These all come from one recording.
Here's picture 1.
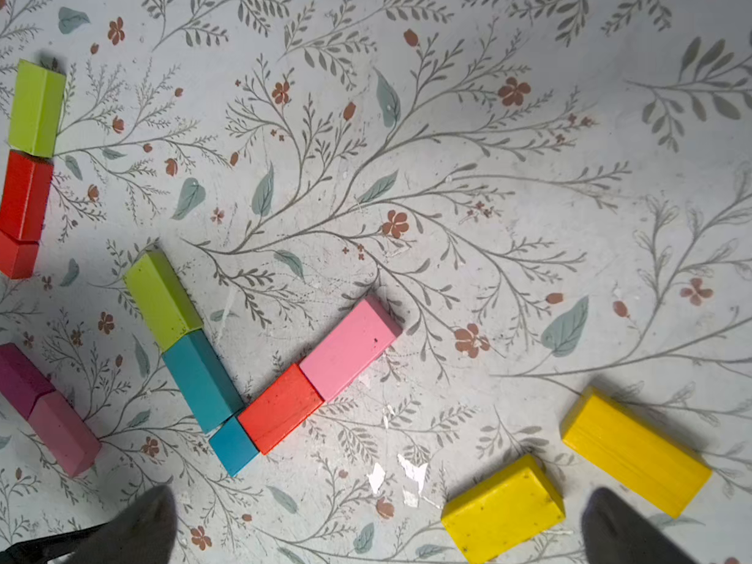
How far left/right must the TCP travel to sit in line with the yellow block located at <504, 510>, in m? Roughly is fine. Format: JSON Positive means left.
{"left_m": -0.06}
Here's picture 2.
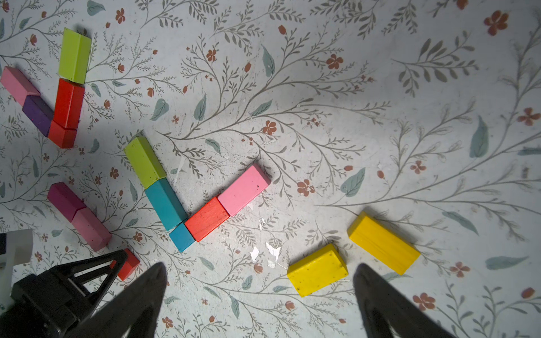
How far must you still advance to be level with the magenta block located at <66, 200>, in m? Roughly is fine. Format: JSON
{"result_m": 0.18}
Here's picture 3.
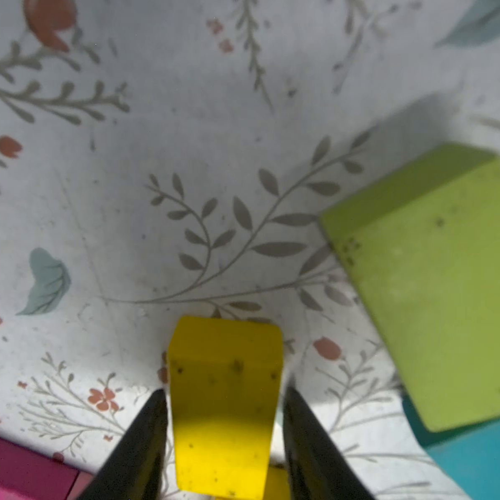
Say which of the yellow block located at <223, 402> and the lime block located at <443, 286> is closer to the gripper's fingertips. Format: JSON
{"result": "yellow block"}
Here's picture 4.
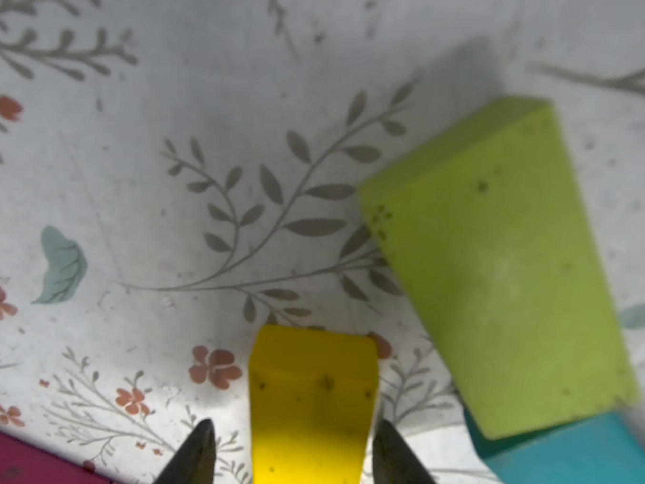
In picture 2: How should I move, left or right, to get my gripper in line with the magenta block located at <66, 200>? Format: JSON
{"result": "left"}
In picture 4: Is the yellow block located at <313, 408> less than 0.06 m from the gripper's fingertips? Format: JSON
{"result": true}
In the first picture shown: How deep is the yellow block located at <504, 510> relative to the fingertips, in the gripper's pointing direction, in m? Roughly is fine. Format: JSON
{"result_m": 0.08}
